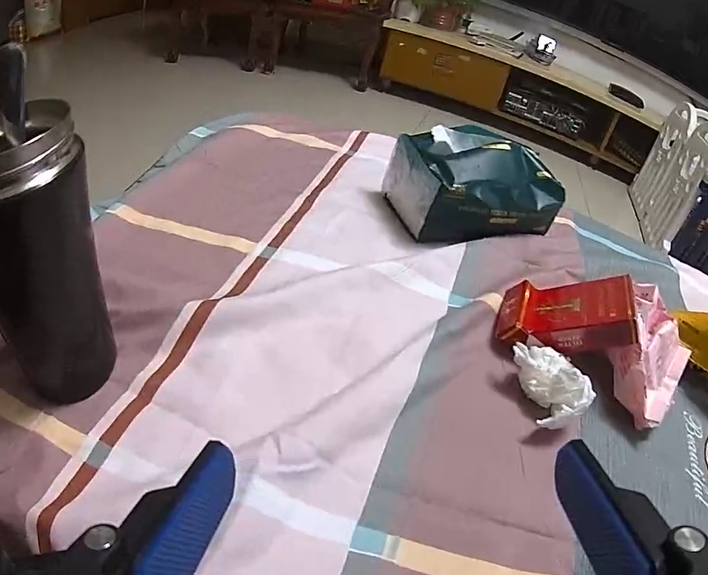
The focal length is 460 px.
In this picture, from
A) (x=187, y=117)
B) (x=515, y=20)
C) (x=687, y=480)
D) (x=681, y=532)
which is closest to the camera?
(x=681, y=532)

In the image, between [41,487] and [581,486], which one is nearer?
[581,486]

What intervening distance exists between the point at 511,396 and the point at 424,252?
14.3 cm

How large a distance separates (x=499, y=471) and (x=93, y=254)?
0.832 ft

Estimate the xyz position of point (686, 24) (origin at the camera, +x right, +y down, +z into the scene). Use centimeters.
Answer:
(179.0, -153.6, 170.9)

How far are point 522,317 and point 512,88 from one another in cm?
212.4

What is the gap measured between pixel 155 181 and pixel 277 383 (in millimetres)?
256

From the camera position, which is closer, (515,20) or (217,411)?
(217,411)

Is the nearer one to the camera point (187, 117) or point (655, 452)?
point (655, 452)

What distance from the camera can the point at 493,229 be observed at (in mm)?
406

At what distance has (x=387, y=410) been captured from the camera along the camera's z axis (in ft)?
0.84

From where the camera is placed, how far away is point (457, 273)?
0.37 meters

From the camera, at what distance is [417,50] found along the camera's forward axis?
6.678ft

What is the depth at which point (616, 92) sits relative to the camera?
6.620 feet

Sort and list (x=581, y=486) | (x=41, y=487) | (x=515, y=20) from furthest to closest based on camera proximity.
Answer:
1. (x=515, y=20)
2. (x=41, y=487)
3. (x=581, y=486)

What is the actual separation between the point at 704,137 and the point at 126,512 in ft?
6.24

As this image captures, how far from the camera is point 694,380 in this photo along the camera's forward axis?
1.086ft

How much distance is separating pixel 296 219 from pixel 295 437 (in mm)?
222

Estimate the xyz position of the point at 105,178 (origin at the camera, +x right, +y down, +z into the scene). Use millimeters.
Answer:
(-853, -384, 1365)

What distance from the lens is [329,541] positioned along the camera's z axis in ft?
0.64

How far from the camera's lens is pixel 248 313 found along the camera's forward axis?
29.0 centimetres

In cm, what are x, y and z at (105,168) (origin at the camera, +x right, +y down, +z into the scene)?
(-89.2, -43.8, 141.9)

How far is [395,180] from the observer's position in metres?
0.42
